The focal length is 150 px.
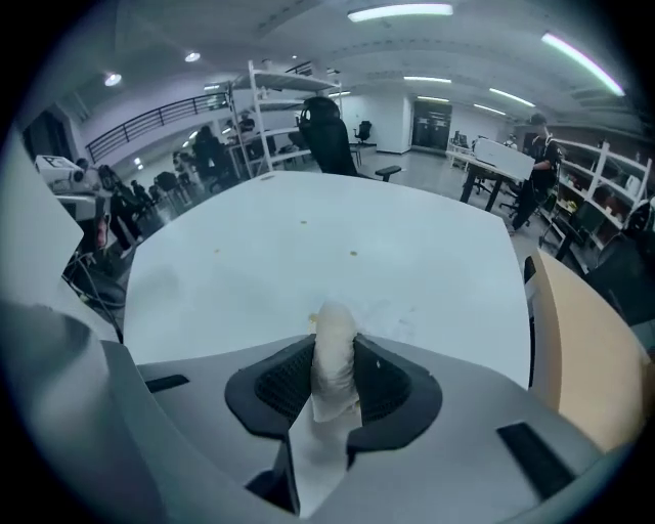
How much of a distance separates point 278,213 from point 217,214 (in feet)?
0.643

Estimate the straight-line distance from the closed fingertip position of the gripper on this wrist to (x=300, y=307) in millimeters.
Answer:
43

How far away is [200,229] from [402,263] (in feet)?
1.344

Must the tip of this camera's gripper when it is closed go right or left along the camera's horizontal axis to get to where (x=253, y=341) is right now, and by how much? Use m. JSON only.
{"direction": "left", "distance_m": 0.065}

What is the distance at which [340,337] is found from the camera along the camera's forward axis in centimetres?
9.9

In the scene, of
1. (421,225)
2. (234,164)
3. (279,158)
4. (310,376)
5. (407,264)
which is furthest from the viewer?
(234,164)

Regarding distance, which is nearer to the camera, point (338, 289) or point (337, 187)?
point (338, 289)

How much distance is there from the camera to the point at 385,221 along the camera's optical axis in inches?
9.23

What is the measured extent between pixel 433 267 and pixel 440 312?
2.27 inches

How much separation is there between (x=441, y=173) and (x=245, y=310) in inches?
187.35

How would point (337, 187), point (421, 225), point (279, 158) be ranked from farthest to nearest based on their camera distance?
point (279, 158), point (337, 187), point (421, 225)

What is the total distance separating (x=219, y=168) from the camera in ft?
8.314

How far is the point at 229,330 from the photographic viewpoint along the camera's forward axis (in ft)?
0.411

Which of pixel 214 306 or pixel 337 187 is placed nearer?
pixel 214 306

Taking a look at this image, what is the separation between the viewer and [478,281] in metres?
0.139

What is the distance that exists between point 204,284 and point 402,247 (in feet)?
0.872

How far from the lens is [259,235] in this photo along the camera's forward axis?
23.5 cm

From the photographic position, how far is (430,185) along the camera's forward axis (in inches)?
99.62

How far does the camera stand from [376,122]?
178.47 inches

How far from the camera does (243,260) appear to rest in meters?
0.195

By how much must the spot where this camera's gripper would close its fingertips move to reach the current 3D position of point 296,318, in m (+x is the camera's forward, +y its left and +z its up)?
(0.026, 0.028, 0.000)

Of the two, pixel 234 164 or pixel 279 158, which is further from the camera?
pixel 234 164

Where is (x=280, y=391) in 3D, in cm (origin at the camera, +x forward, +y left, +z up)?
(6.5, 2.9, -7.0)

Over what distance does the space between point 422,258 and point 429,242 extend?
1.55 inches

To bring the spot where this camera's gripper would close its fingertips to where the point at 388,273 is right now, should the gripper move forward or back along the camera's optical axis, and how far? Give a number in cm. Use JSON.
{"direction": "forward", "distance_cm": 5.4}

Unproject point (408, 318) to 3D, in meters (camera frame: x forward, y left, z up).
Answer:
(0.123, -0.065, -0.051)

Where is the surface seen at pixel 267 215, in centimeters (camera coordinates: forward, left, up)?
(28.4, 13.2, 8.8)
